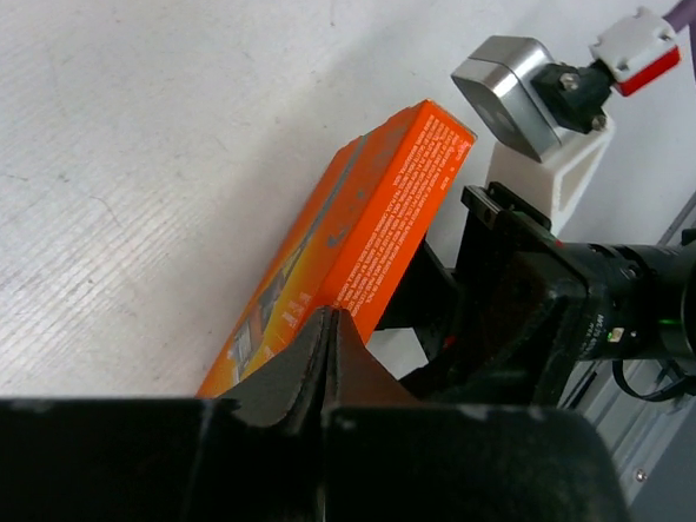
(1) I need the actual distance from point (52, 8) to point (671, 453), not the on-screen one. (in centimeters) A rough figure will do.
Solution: 53 centimeters
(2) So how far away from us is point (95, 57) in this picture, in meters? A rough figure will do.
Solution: 0.24 meters
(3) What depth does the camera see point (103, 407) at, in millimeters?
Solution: 34 millimeters
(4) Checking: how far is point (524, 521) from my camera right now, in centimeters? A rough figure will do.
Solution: 3 centimeters
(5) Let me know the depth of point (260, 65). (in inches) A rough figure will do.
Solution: 10 inches
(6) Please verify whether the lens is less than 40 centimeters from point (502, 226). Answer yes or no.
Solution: Yes
